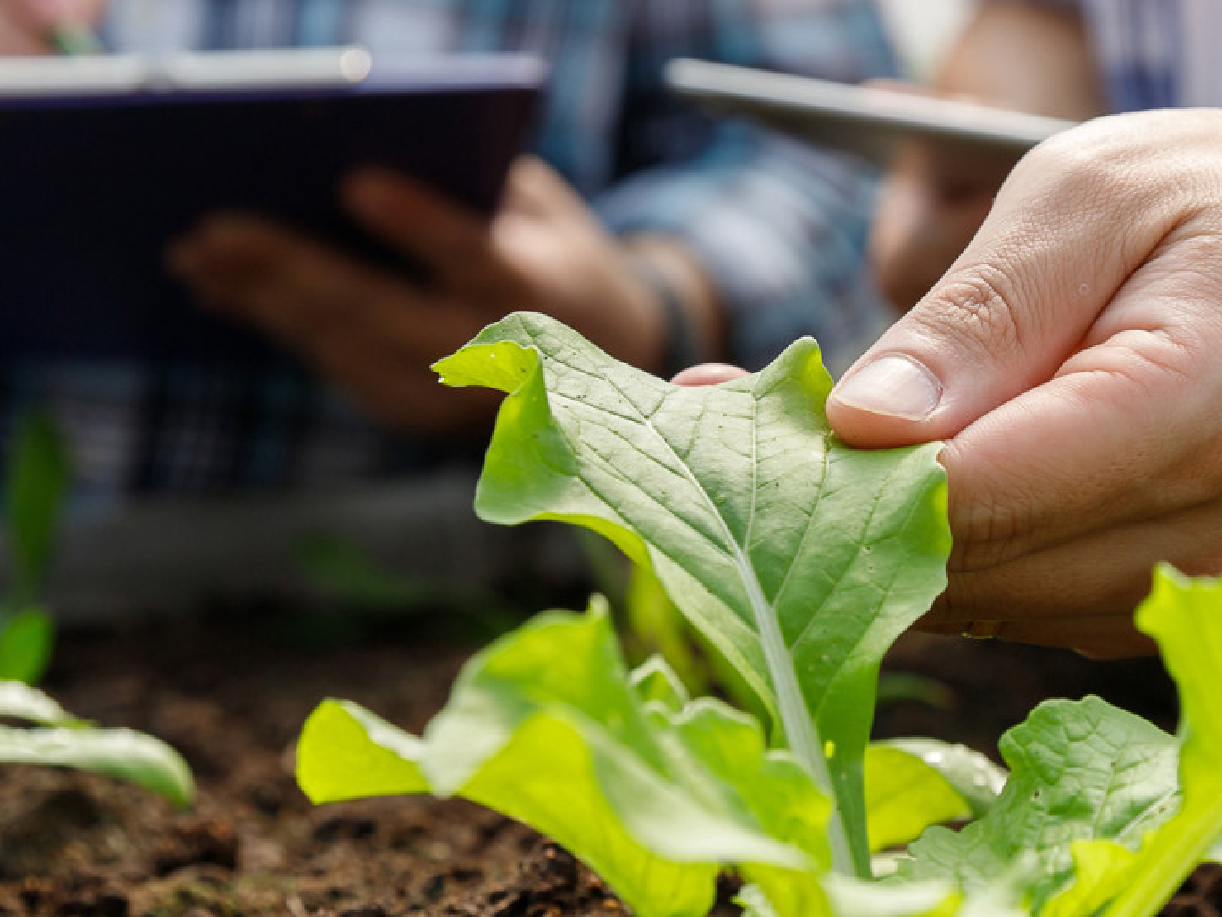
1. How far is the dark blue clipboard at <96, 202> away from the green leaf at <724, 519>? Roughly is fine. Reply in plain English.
Approximately 49 cm.
